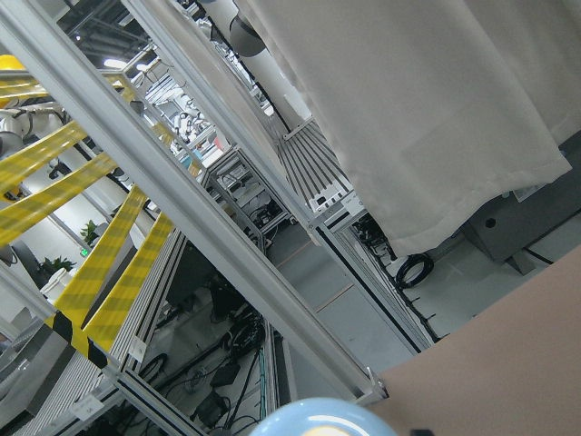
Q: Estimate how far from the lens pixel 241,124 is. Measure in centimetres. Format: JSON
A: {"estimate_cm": 92.5}
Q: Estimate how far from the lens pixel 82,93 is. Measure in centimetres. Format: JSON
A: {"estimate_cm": 29.8}
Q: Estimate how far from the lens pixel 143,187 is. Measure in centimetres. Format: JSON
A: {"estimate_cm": 32.0}
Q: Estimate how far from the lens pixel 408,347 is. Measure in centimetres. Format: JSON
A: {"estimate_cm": 115.4}
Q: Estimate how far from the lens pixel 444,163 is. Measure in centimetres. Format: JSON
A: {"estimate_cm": 97.9}
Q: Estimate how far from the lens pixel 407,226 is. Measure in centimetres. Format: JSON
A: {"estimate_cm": 100.0}
